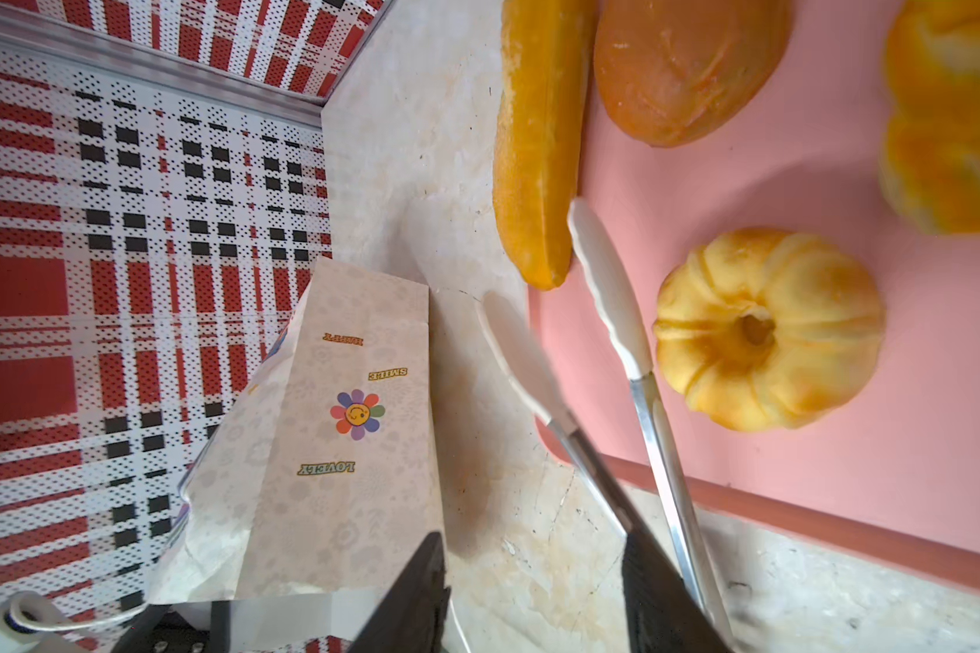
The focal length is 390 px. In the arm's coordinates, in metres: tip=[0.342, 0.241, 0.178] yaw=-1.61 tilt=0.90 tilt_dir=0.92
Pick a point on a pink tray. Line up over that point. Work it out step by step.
Pink tray: pixel (933, 477)
Going straight down, the gripper lands at: (744, 437)
Error right in the image ≈ 0.069 m
Error up in the image ≈ -0.002 m
Image right, in the arm's axes = (cos(yaw), sin(yaw)) = (cos(-1.61), sin(-1.61)) = (-0.039, -0.999)
Image up, in the arm's axes = (-sin(yaw), cos(yaw)) = (0.999, -0.039)
Move = error right · image right + error up · image up = 0.069 · (-0.039, -0.999) + (-0.002) · (0.999, -0.039) = (-0.005, -0.069) m
Target = tip + move = (0.342, 0.241) + (-0.005, -0.069) = (0.337, 0.172) m
Distance to move = √((-0.005)² + (-0.069)²) = 0.069 m
Already lined up (within 0.02 m)? 0.069 ≥ 0.02, so no
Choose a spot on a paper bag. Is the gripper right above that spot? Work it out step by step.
Paper bag: pixel (310, 491)
Going straight down, the gripper lands at: (744, 437)
Error right in the image ≈ -0.225 m
Error up in the image ≈ -0.048 m
Image right, in the arm's axes = (cos(yaw), sin(yaw)) = (cos(-1.61), sin(-1.61)) = (-0.039, -0.999)
Image up, in the arm's axes = (-sin(yaw), cos(yaw)) = (0.999, -0.039)
Move = error right · image right + error up · image up = -0.225 · (-0.039, -0.999) + (-0.048) · (0.999, -0.039) = (-0.039, 0.227) m
Target = tip + move = (0.342, 0.241) + (-0.039, 0.227) = (0.303, 0.468) m
Distance to move = √((-0.039)² + 0.227²) = 0.230 m
Lined up (within 0.02 m)? 0.230 ≥ 0.02, so no
